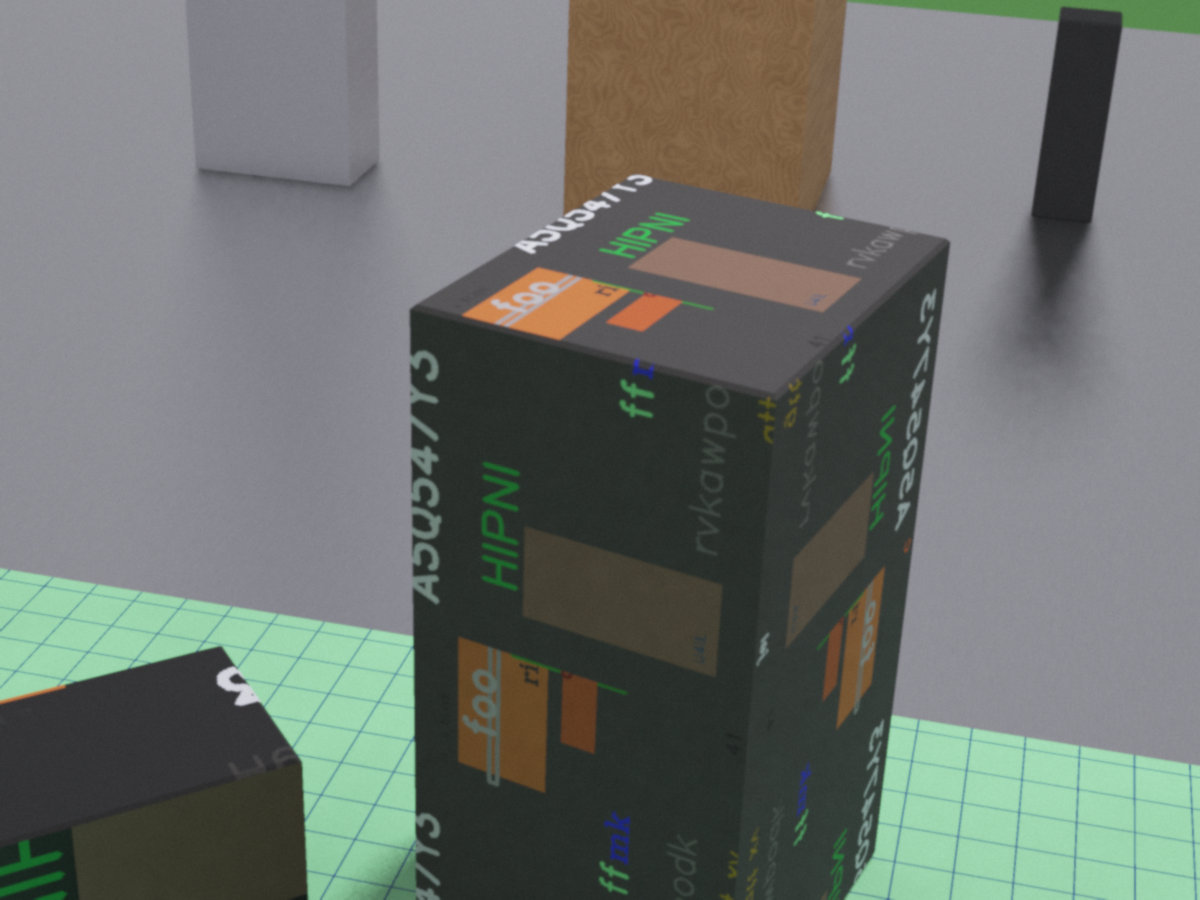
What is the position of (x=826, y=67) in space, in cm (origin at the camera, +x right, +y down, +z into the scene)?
(37.6, -63.5, 322.0)

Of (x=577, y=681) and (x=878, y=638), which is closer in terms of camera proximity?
(x=577, y=681)

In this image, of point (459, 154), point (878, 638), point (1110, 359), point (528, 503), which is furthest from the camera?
point (459, 154)

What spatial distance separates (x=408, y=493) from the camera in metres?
2.384

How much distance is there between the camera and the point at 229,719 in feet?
1.229

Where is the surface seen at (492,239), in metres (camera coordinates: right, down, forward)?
(-0.176, -0.344, 3.172)

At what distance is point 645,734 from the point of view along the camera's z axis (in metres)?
0.324

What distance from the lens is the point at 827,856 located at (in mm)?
378

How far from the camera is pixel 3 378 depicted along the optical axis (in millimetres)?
2637

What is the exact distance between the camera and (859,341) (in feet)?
1.036

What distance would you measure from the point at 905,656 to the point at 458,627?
5.917 ft

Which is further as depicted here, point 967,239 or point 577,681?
point 967,239

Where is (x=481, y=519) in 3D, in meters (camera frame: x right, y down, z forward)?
(-0.020, 0.012, 0.323)

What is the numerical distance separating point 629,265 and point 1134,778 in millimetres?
191

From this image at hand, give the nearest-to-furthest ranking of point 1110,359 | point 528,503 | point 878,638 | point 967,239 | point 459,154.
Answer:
point 528,503
point 878,638
point 1110,359
point 967,239
point 459,154

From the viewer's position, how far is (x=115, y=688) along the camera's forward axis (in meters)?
0.383

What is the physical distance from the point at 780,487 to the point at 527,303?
52 millimetres

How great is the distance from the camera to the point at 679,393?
0.966ft

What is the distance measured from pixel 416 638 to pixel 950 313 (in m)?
2.688

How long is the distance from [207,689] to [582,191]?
2.829 metres

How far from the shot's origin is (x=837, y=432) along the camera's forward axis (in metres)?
0.317

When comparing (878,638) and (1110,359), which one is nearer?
(878,638)

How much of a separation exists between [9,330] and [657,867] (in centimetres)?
260.2
